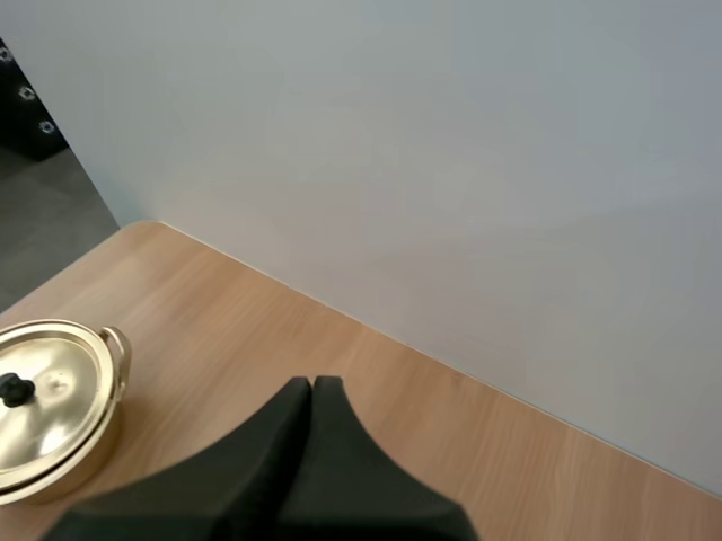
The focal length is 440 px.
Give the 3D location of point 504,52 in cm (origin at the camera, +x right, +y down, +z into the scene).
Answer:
(8.7, -13.7, 26.7)

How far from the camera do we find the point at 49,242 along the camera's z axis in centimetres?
165.3

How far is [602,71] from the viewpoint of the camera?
0.811 feet

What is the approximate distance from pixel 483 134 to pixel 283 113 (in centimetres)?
18.5

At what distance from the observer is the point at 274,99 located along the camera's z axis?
1.282 feet

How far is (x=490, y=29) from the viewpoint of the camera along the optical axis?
0.263m

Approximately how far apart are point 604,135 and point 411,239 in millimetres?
192

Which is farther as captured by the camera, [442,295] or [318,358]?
[318,358]

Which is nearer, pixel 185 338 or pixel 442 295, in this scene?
pixel 442 295

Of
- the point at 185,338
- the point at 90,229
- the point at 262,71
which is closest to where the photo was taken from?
the point at 262,71

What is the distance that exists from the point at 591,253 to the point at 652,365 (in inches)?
5.02

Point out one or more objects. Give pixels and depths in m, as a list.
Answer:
- knob (14, 389): 0.405 m
- pot (85, 445): 0.399 m

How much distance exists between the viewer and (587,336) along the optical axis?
38.9 centimetres

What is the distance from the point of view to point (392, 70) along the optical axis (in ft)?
1.027

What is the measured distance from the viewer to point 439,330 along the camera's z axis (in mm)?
501

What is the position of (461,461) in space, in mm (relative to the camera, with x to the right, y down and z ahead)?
(104, 199, 462)

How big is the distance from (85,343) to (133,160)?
27.6 cm

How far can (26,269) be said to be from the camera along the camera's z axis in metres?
1.562
